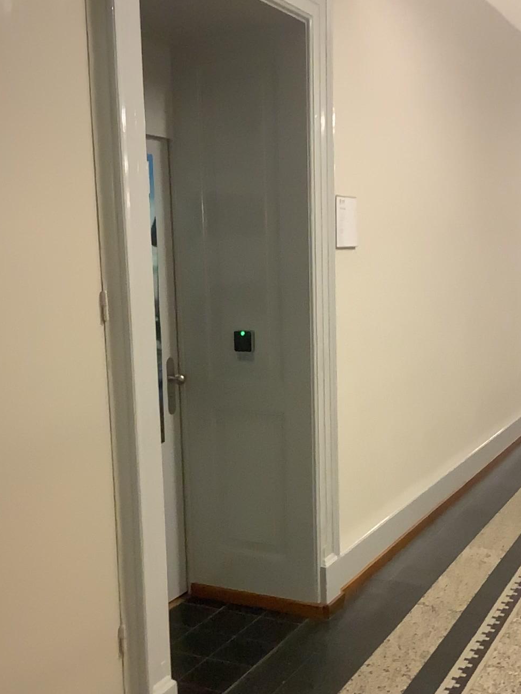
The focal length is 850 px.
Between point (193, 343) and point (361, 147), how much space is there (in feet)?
3.73

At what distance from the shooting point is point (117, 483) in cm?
238

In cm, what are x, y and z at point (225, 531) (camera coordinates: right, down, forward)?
(-15, 81, 371)

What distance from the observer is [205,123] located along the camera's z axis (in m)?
3.52

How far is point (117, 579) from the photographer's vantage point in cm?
241

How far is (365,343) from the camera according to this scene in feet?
12.9

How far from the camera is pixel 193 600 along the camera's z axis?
3746mm

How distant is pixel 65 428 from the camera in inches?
86.9

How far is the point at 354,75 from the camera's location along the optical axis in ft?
12.2

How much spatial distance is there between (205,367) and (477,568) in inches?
63.7

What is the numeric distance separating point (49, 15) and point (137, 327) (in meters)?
0.80

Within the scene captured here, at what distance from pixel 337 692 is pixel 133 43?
7.06ft

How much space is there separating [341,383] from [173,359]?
2.46 feet

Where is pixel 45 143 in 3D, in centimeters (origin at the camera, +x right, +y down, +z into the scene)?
(-52, -49, 212)

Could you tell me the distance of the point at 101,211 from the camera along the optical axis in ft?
7.48

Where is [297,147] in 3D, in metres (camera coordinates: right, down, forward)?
(0.14, -0.76, 3.32)

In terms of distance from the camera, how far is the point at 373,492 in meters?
4.10

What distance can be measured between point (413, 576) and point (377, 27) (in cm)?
251
